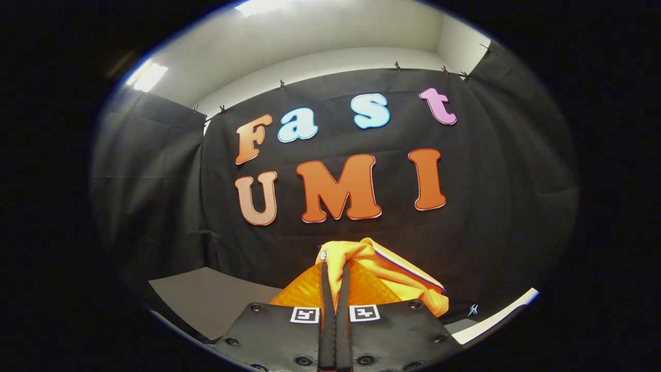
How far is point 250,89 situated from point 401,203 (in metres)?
1.678

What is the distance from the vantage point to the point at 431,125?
71.2 centimetres

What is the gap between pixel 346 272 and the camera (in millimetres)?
109

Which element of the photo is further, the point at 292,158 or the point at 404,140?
the point at 292,158

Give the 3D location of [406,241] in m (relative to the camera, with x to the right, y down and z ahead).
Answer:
(0.332, 0.281, 0.686)

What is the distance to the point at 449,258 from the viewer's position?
62.5 cm

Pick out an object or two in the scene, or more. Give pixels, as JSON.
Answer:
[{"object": "orange garment", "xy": [392, 277]}]

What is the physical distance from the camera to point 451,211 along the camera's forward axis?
655 millimetres

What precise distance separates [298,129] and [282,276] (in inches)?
37.68

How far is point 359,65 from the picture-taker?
92.4cm

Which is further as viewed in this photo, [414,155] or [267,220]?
[267,220]

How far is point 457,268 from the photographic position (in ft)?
1.981

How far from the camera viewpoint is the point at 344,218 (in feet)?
2.465

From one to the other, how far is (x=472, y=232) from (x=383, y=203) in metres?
0.546

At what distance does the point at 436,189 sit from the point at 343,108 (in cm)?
69.2

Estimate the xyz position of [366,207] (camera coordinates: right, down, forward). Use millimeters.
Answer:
(143, 99, 736)

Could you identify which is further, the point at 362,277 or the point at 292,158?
the point at 292,158

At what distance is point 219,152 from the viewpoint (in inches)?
36.76
